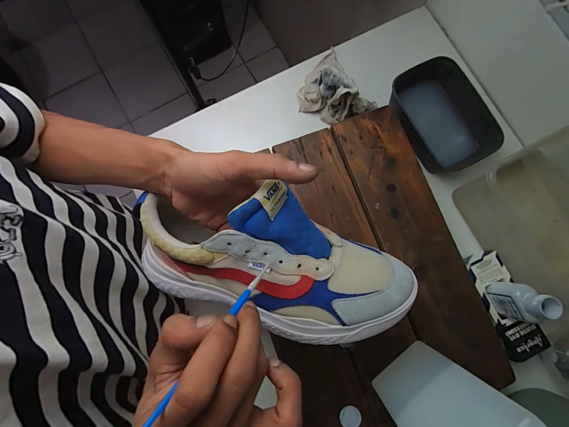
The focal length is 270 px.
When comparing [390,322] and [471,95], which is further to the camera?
[471,95]

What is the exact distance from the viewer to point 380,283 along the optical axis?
0.26 meters

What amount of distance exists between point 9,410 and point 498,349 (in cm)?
49.0

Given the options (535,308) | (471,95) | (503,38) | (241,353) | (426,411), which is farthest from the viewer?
(503,38)

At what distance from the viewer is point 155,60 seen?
4.252 ft

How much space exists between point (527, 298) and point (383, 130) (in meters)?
0.28

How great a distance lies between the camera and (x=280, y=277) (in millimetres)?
253

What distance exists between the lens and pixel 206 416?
0.15 metres

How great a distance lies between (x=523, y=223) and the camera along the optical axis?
41.5cm

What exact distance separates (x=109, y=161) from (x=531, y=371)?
62.0cm

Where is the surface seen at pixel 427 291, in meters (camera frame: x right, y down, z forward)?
(0.194, 0.107, 0.373)

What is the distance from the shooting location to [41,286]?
192 millimetres

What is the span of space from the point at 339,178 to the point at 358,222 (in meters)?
0.07

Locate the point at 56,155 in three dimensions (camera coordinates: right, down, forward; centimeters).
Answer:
(-22.8, -5.8, 27.4)

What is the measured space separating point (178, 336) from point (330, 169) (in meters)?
0.30

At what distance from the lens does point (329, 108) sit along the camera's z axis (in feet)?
1.45

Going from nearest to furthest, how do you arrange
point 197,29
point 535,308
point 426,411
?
point 426,411 < point 535,308 < point 197,29

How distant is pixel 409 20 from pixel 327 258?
48.1cm

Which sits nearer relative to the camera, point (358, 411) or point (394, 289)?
point (394, 289)

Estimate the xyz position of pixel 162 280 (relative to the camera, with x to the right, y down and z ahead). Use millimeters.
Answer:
(-133, 73, 298)

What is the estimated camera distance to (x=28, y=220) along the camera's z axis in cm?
19.7

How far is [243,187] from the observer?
0.23m
